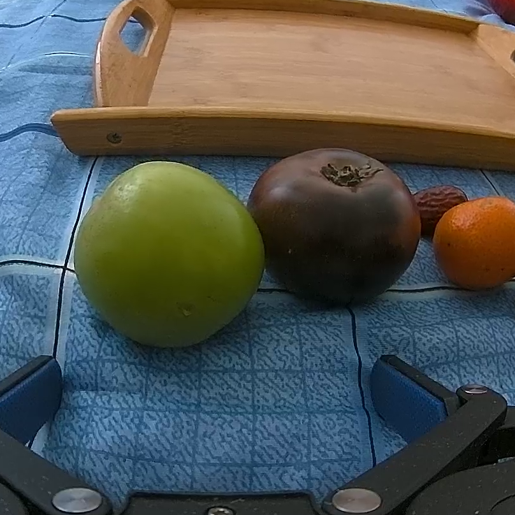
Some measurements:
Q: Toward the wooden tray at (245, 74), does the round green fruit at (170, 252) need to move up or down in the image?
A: up
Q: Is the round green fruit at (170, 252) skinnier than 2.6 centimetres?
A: No
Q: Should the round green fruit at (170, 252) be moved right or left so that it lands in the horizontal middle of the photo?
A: right
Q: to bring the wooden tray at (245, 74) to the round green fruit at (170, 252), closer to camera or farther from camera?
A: closer
